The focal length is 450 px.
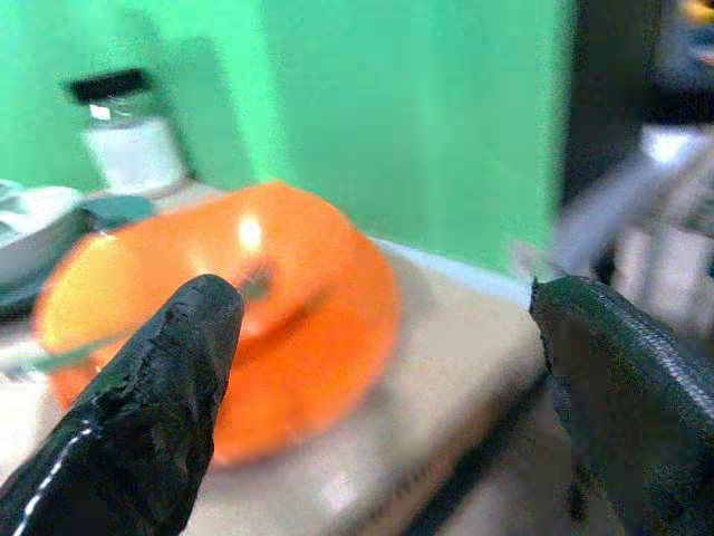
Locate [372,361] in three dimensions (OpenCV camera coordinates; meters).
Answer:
(0.007, 0.049, 0.226)

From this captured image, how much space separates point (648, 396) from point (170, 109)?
2.068 feet

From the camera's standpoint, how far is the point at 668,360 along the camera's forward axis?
0.064 m

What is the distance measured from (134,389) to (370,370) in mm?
168

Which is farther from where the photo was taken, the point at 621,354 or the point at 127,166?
the point at 127,166

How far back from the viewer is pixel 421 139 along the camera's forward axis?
0.286 m

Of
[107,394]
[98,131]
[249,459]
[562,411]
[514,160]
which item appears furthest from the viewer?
[98,131]

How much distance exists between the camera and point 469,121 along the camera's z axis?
25.3 cm

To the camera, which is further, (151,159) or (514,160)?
(151,159)

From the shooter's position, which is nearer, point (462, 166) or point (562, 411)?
point (562, 411)

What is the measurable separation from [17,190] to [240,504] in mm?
369

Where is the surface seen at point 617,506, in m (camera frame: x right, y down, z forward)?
(0.042, 0.039, 0.072)

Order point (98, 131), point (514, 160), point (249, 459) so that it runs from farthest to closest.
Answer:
point (98, 131) → point (514, 160) → point (249, 459)

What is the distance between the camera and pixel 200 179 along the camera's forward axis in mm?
605

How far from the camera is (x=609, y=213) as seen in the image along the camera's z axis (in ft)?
1.182

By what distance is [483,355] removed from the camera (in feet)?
0.772

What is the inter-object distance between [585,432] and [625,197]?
0.369m

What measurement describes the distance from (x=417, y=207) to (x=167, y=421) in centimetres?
26.6

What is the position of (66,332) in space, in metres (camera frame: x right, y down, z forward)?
(-0.164, 0.039, 0.252)

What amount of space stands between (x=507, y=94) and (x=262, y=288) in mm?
181

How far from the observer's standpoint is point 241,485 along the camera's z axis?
189mm

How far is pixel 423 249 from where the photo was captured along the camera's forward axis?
328mm

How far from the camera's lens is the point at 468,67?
24.0cm
